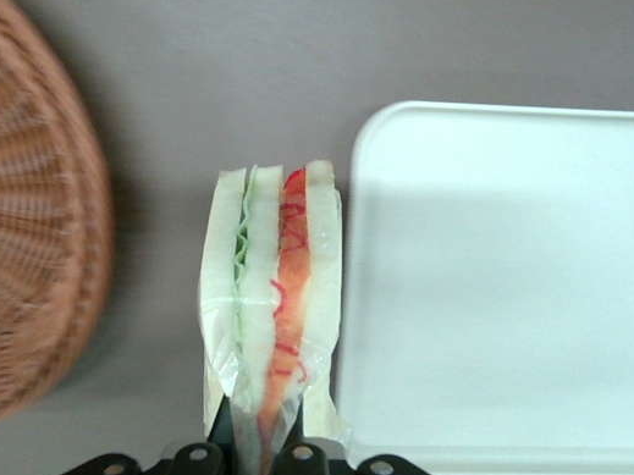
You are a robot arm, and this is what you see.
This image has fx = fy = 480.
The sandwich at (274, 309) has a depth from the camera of 5.3 inches.
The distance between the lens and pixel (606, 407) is 13.9 inches.
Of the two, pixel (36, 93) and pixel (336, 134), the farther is pixel (336, 134).
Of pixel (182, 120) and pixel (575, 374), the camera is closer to pixel (182, 120).
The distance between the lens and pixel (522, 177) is 12.0 inches.
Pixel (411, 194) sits 12.0 inches from the camera.
